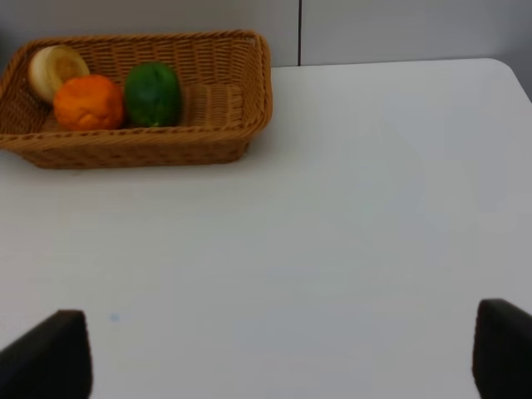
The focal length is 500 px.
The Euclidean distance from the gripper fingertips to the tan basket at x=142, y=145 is 0.412 m.
